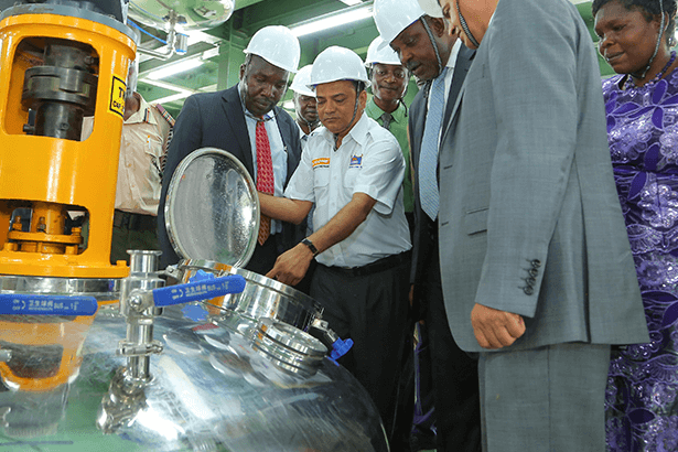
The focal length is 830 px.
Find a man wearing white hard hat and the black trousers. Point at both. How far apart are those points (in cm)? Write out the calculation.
Man wearing white hard hat: pixel (528, 205), depth ≈ 180.8 cm
Black trousers: pixel (368, 325), depth ≈ 290.1 cm
Offset across the image ≈ 55.1 cm
Depth offset = 290.1 - 180.8 = 109.3 cm
Distance = sqrt(offset across the image^2 + depth offset^2) = sqrt(55.1^2 + 109.3^2) = 122.4 cm
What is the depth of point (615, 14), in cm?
240.2
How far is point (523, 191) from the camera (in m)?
1.816
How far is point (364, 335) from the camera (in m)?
2.892
